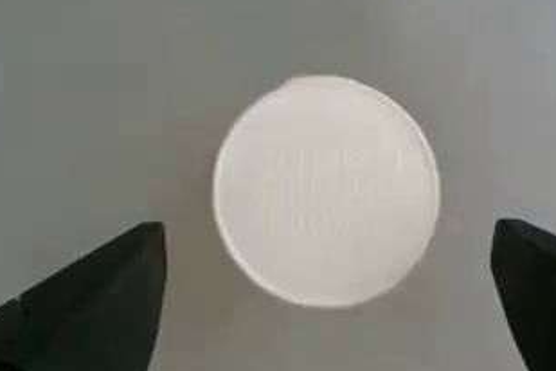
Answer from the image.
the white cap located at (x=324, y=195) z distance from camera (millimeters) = 103
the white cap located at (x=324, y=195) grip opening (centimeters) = 4
